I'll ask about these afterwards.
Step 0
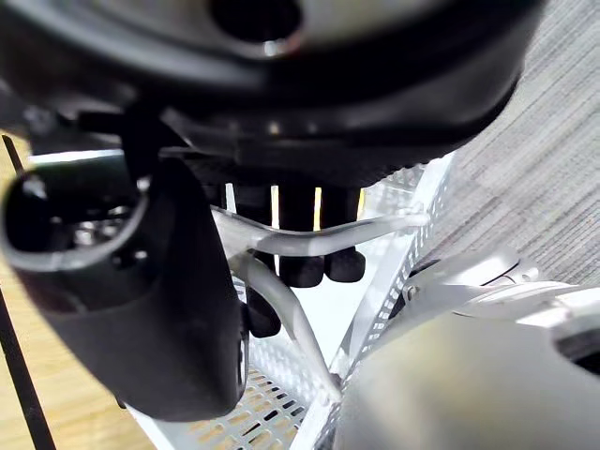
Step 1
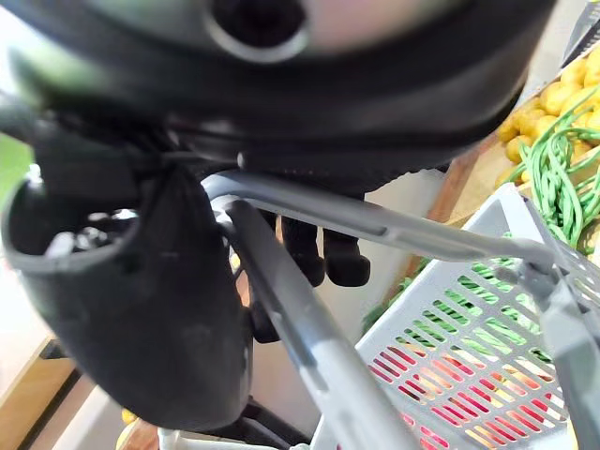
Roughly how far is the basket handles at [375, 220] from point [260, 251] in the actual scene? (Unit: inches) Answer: 1.4 inches
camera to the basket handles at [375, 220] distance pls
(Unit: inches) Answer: 3.4 inches
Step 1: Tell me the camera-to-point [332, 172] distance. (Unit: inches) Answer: 2.5 inches
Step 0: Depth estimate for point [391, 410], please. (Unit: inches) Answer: 4.7 inches
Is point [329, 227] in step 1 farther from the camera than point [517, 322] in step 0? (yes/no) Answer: no
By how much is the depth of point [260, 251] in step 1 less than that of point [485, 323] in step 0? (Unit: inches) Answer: 1.3 inches
